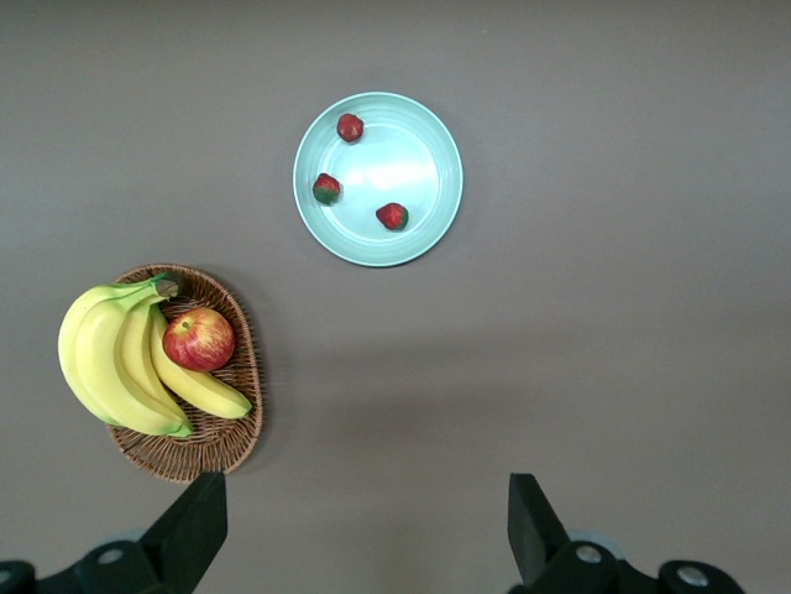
Operator: Pushing the red-yellow apple leftward: does that bring it nearer the image centre?
Robot: No
Operator: A tray lid slides in from the camera's right side. Which is hidden last: the red-yellow apple or the strawberry seen at (391,215)?
Robot: The red-yellow apple
Operator: If y increases upward from the bottom of the image, is the y of the red-yellow apple minus the y of the strawberry seen at (391,215) positive or negative?
Robot: Negative
Operator: Is it a mistake to try to cover the red-yellow apple with a cloth cut exactly to the outline of the pale mint-green plate seen at (404,161)?
Robot: No
Operator: Which of the pale mint-green plate seen at (404,161) or the red-yellow apple could be photographed in full against the smaller backdrop?
Robot: The red-yellow apple
